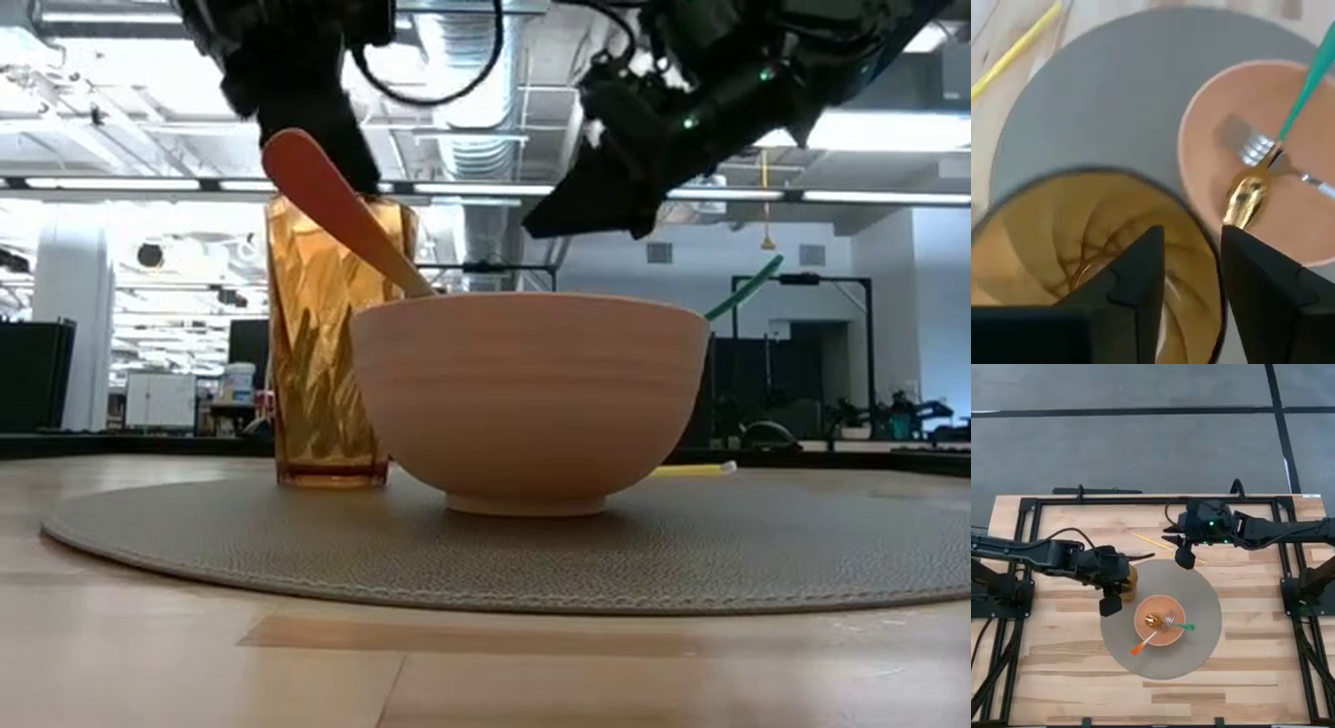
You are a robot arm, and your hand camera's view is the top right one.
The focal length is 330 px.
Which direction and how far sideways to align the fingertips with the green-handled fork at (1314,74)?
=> My estimate is 4.0 inches right.
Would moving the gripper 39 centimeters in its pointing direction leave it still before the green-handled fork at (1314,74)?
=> no
